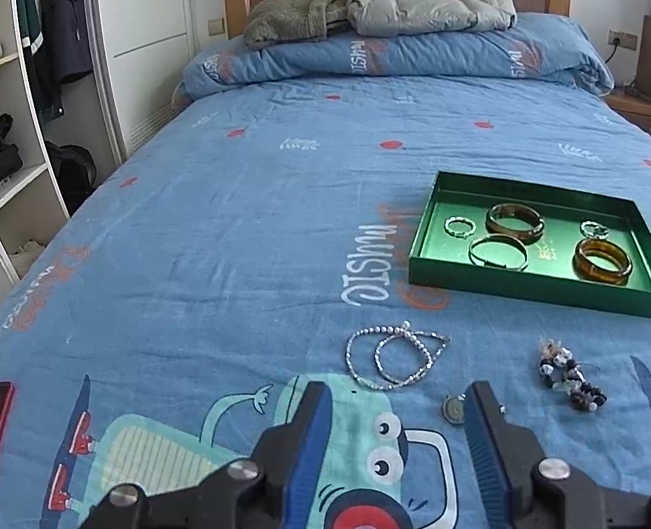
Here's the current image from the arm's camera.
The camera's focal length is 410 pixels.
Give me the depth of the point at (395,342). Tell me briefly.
Approximately 36.8 centimeters.
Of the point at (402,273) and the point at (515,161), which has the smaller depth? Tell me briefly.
The point at (402,273), it seems.
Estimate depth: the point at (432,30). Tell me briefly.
Depth: 120.0 centimeters.
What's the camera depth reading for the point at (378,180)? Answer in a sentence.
I'd say 62.7 centimeters.
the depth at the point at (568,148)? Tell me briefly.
About 71.7 centimeters from the camera.
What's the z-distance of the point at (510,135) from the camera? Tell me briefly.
About 77.1 centimeters from the camera.
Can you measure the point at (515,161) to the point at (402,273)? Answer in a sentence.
My estimate is 39.2 centimeters.
